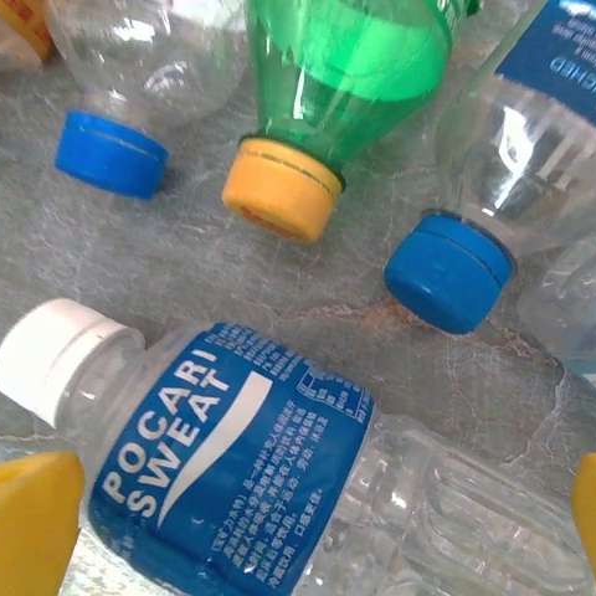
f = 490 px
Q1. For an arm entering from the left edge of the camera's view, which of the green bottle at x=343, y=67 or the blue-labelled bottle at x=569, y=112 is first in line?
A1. The green bottle.

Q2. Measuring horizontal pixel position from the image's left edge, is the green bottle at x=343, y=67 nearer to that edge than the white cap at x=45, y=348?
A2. No.

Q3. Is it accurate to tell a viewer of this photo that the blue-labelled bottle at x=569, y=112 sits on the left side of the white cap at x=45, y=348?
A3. No.

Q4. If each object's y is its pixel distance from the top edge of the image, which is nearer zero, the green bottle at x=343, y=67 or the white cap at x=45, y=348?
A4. The green bottle.

